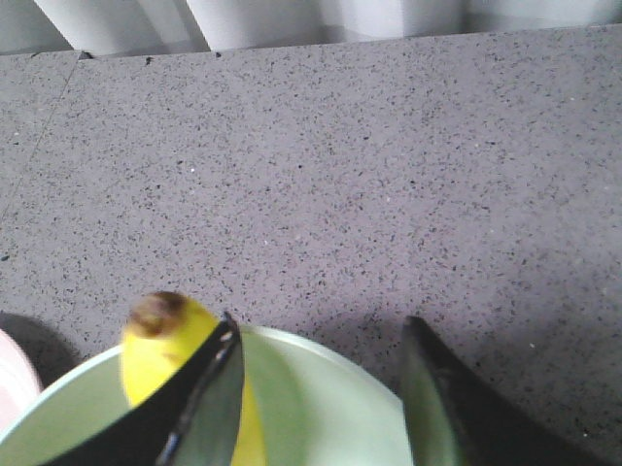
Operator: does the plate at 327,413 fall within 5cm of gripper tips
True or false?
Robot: False.
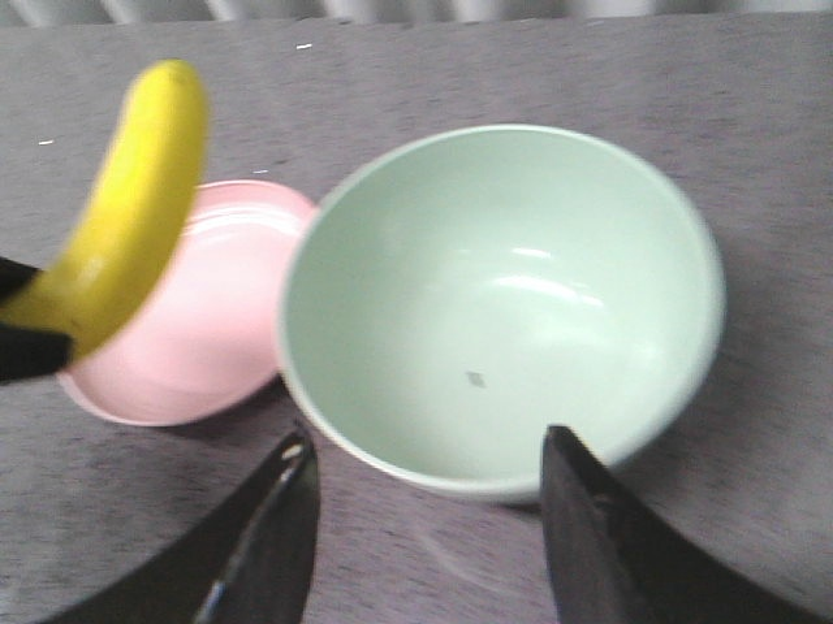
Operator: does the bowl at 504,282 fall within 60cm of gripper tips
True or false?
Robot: True.
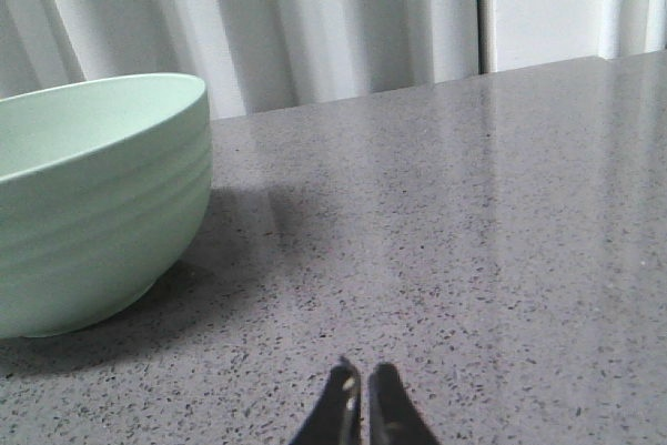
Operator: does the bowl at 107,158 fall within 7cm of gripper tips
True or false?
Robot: False.
